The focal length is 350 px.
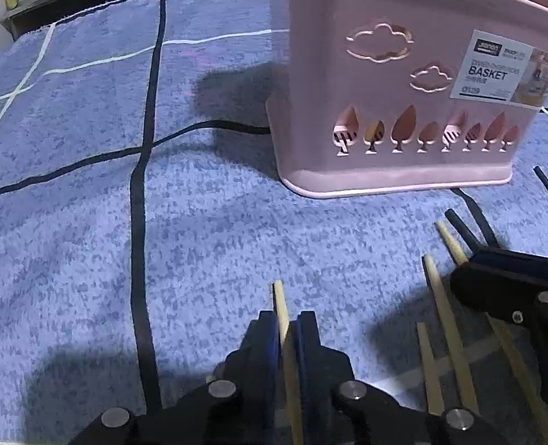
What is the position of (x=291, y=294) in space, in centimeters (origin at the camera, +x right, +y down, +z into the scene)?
(0.7, 2.8, 13.3)

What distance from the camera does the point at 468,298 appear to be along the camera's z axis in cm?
12.2

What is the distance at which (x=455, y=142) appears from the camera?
152mm

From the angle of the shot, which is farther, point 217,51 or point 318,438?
point 217,51

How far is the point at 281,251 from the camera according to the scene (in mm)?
144

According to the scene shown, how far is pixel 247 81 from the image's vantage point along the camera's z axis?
229mm

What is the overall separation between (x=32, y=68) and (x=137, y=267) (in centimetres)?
31.4

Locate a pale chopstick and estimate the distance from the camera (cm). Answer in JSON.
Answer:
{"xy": [280, 301], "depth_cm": 13.1}

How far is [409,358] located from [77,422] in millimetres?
129

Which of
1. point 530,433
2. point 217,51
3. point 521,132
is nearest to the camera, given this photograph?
point 530,433

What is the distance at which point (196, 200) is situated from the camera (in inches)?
6.24

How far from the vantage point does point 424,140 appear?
150 mm

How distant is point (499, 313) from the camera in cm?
10.5

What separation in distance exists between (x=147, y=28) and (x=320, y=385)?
1.202ft

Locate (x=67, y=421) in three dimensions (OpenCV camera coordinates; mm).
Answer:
(-80, 75, 97)

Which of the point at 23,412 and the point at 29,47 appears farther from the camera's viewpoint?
the point at 29,47

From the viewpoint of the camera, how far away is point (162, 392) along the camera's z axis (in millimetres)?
108

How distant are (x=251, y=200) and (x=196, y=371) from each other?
8.1cm
